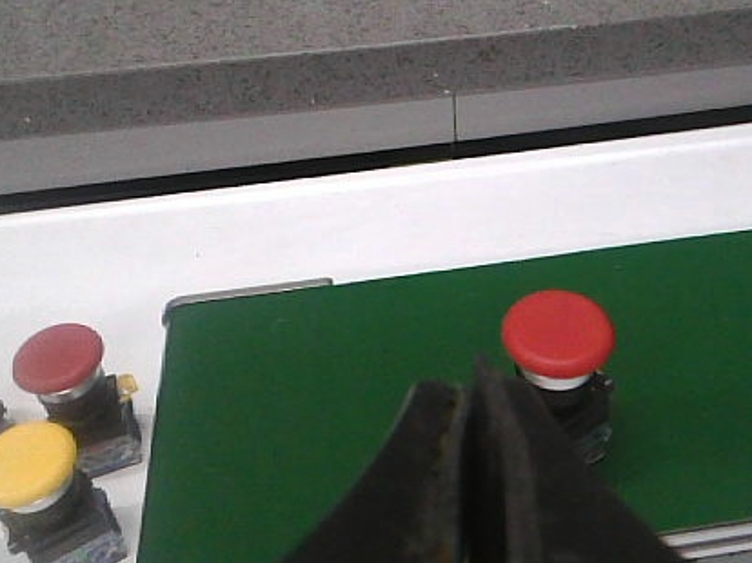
### Tell me how wide the red button at (558, 333) is.
1) 88 millimetres 2) 194 millimetres 3) 40 millimetres
3)

### Please tell me the depth of the red button at (558, 333) as seen from the camera.
1) 317 millimetres 2) 646 millimetres
1)

